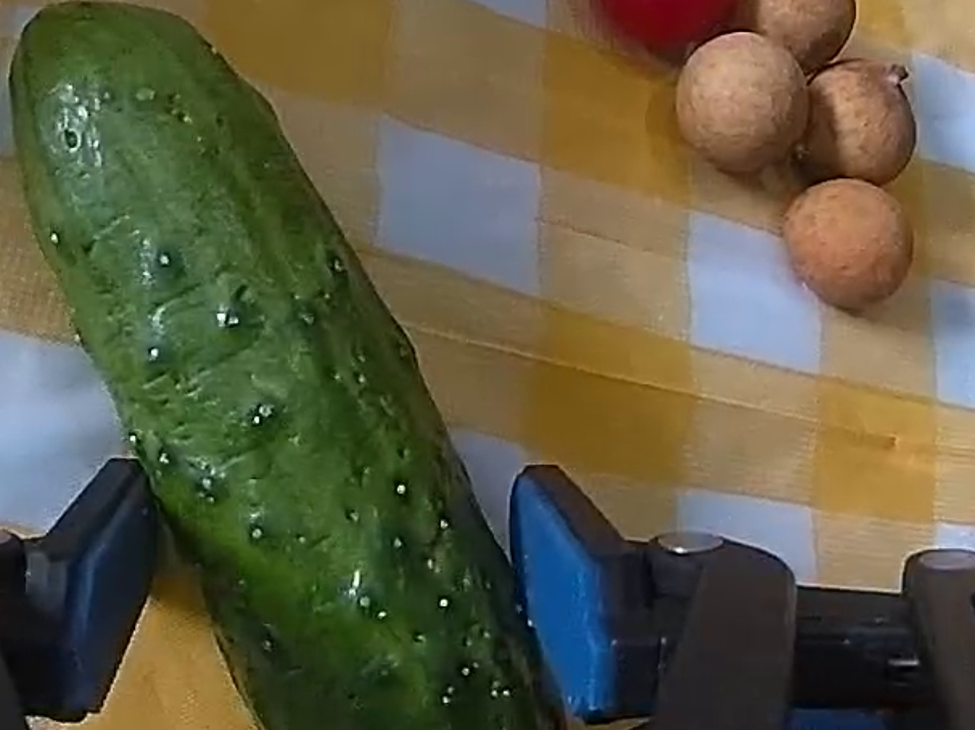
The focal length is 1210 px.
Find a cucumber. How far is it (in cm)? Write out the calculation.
Location: (255, 362)
Edge pixels: (151, 483), (416, 363)
Size in the image = √((416 − 151)² + (483 − 363)²) = 291 px
Physical size ≈ 3.6 cm
Depth = focal length × physical size ÷ size in the image = 1210 × 3.6 ÷ 291 = 15.0 cm
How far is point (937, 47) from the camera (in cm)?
26.3
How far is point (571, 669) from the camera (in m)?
0.11
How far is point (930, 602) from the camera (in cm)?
8.6
